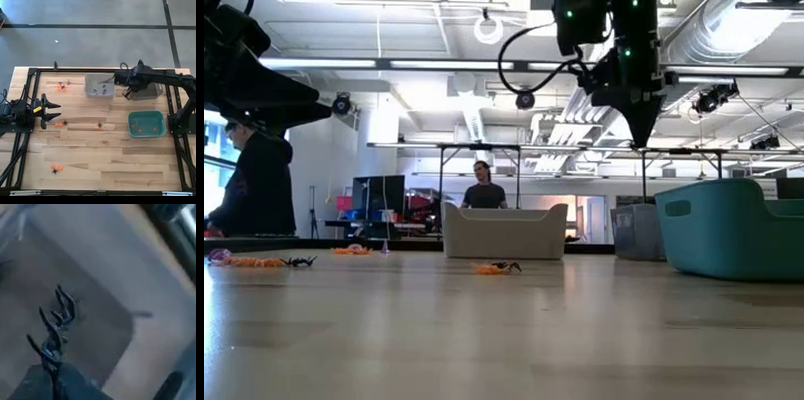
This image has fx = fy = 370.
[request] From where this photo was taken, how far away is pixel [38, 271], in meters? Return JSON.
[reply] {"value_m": 0.292}
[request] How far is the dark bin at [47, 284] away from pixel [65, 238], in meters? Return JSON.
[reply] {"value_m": 0.040}
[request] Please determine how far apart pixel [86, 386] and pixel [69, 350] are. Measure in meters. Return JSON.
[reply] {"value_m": 0.230}
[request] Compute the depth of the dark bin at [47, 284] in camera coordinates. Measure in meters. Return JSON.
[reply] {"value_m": 0.298}
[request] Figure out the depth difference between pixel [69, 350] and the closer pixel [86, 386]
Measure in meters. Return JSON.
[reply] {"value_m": 0.228}
